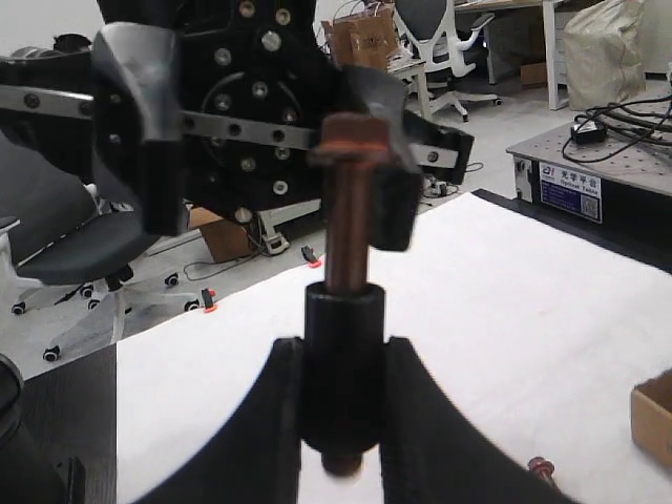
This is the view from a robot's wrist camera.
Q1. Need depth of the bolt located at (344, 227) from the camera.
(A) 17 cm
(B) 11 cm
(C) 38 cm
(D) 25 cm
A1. B

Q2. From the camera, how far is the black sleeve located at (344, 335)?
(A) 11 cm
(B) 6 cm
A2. A

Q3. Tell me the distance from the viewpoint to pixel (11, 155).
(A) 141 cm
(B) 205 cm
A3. B

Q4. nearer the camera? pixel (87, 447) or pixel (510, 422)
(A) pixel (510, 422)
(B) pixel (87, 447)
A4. A

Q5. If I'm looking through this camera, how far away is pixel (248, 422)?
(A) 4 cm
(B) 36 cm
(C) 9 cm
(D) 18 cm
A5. C

